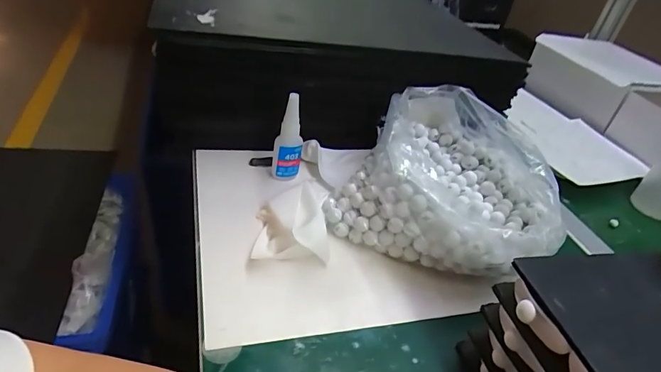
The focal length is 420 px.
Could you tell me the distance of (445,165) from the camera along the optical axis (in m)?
0.531

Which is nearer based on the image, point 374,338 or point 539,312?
point 539,312

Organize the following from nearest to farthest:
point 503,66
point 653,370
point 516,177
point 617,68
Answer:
point 653,370 → point 516,177 → point 503,66 → point 617,68

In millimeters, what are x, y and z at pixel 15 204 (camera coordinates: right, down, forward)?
(-660, 38, 886)

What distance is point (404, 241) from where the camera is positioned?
428 millimetres

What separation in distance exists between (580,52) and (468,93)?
2.390ft

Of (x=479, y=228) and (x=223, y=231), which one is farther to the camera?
(x=223, y=231)

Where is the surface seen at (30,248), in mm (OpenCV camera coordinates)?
(-646, 134, 912)

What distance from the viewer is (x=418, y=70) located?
578 millimetres

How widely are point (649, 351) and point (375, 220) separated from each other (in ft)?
0.801

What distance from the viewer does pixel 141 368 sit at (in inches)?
10.53

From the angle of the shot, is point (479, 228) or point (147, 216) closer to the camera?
point (479, 228)

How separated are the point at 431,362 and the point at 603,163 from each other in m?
0.518

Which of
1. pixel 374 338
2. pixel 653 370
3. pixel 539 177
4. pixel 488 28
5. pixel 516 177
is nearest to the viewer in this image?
pixel 653 370

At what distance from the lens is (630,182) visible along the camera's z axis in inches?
25.73

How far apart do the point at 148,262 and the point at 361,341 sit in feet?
2.733

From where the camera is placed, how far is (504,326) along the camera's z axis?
12.36 inches

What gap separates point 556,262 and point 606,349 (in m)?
0.073

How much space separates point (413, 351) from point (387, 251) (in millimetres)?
111

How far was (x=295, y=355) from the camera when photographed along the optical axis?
0.341 meters

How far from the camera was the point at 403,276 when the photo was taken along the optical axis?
0.451 m

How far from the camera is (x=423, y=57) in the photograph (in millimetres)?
582

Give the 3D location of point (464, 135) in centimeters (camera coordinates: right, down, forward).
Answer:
(17.9, -6.7, 56.4)
